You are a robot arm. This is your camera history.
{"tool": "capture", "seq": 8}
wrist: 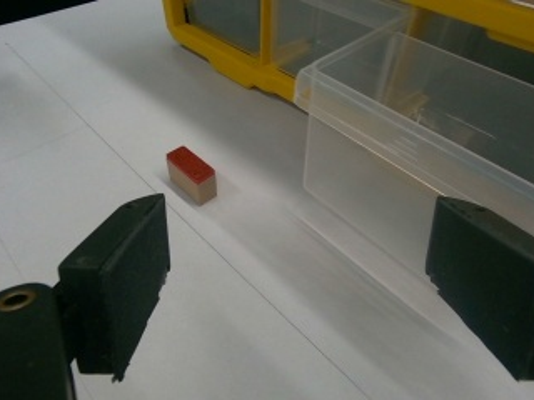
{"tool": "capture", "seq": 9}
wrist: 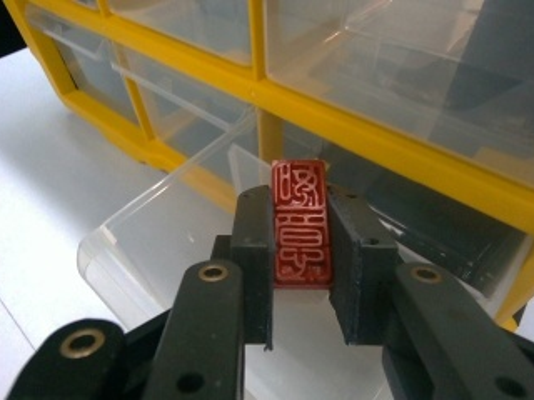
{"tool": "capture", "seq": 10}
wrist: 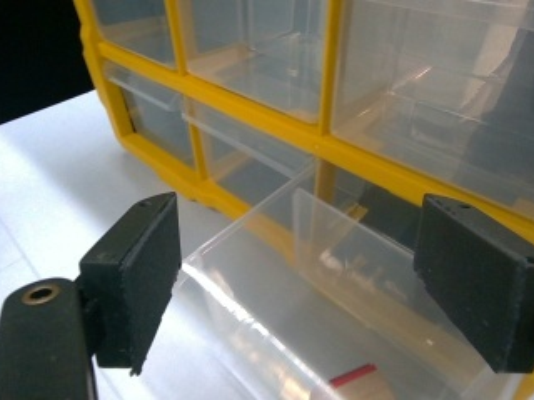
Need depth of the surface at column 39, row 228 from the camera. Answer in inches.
12.3 in
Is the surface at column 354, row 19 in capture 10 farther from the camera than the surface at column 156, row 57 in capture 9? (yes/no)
no
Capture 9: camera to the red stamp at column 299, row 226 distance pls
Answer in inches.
3.8 in
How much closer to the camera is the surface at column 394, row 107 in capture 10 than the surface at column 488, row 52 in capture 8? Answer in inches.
1.3 in
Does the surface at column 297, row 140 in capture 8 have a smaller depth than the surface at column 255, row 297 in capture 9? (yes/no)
no
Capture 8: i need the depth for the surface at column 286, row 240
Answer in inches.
8.8 in
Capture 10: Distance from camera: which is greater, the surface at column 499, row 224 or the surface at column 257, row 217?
the surface at column 257, row 217
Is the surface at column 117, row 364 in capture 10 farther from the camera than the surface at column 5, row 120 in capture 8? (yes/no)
no
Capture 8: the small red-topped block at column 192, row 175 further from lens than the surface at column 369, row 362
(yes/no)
yes
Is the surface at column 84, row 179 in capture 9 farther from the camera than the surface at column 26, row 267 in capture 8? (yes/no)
yes
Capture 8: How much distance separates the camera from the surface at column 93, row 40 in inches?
15.5 in
